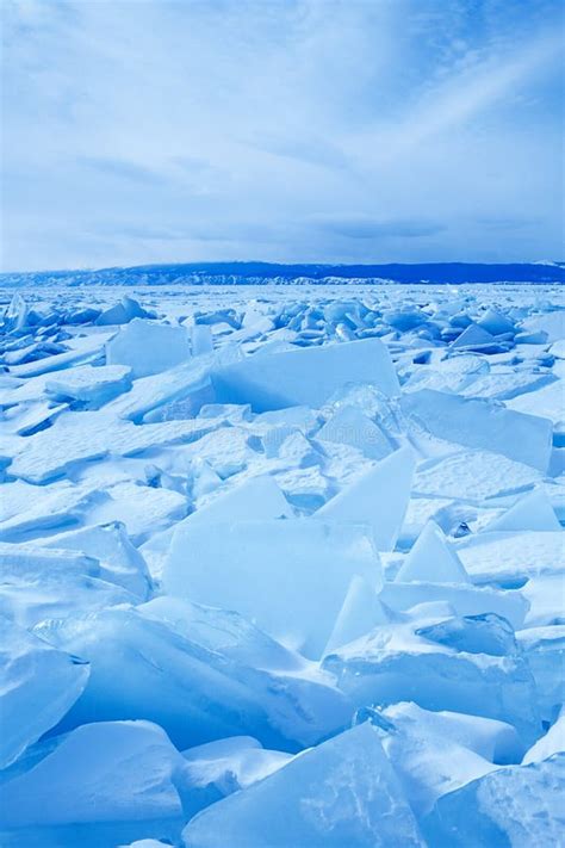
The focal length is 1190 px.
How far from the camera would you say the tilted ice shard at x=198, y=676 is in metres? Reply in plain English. About 3.15 metres.
